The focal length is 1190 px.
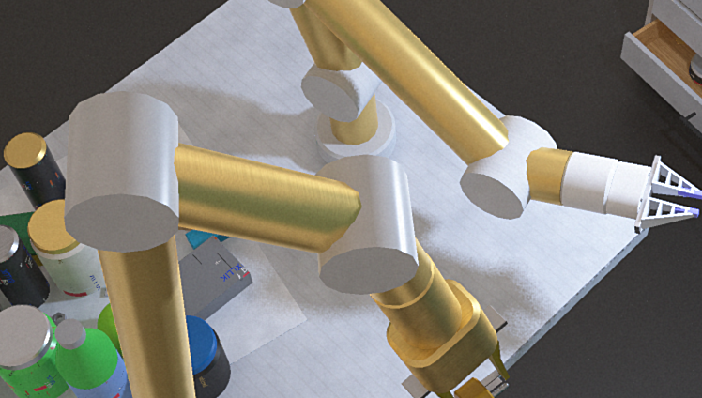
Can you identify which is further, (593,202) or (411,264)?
(593,202)

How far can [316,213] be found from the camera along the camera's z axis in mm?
720

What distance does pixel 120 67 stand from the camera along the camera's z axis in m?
2.907

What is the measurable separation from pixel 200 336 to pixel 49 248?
21.3cm

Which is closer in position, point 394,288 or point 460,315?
point 394,288

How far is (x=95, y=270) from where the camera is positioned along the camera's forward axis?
4.831ft

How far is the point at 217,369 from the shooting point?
4.501ft

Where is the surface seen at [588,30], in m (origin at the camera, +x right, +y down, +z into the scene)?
(0.569, -0.403, 2.851)

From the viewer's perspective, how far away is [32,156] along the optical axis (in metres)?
1.462

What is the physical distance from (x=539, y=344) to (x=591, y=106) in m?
0.612

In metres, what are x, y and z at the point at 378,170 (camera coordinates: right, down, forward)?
(0.018, -0.018, 0.758)

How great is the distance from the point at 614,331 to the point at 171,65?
46.66 inches

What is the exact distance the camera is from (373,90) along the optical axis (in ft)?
4.809

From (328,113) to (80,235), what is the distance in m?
0.841

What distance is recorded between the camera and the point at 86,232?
0.661 metres

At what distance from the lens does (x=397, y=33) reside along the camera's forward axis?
1.325m

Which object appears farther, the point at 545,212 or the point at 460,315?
the point at 545,212

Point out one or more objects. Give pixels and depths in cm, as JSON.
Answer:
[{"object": "box", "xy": [210, 279], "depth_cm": 147.3}, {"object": "plug", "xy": [480, 396], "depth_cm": 98.5}, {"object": "bottle", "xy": [94, 372], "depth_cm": 129.2}, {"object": "can", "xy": [11, 266], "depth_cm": 140.7}]
